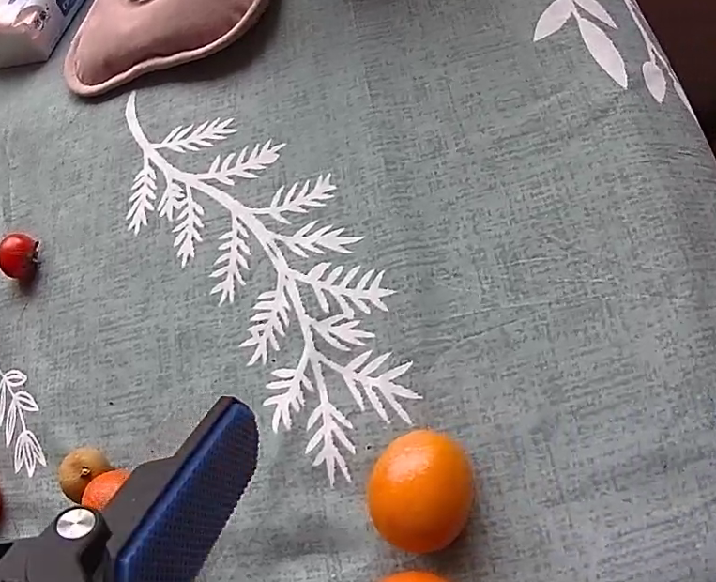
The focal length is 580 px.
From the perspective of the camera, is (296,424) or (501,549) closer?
(501,549)

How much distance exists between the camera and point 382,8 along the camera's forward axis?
31.6 centimetres

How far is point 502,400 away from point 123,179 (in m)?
0.245

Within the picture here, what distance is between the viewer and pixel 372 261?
0.842ft

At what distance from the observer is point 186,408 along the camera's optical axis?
25.7 cm

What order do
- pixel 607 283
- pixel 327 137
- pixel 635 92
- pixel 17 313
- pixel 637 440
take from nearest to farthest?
pixel 637 440 < pixel 607 283 < pixel 635 92 < pixel 327 137 < pixel 17 313

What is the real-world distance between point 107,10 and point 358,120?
0.230 m

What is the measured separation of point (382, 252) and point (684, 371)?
13.7 centimetres

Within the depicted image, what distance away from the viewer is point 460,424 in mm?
220

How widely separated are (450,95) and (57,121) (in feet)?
0.908

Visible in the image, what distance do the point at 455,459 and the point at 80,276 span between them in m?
0.232

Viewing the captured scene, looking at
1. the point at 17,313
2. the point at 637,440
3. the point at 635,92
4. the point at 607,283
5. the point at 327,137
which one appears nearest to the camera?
the point at 637,440

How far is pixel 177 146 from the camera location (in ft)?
1.031

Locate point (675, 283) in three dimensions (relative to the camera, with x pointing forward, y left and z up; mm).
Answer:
(207, -126, 1)

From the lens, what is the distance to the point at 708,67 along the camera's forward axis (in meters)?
0.806

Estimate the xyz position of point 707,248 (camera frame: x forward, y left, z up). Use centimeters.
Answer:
(21.2, -14.6, 1.6)

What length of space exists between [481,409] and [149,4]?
1.071 feet

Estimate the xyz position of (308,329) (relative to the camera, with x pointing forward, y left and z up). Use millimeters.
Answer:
(253, 22, -17)

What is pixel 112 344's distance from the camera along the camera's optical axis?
28.2cm

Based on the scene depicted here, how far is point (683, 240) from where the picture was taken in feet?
0.697

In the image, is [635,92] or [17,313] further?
[17,313]

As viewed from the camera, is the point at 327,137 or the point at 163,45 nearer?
the point at 327,137

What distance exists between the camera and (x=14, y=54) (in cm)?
40.8
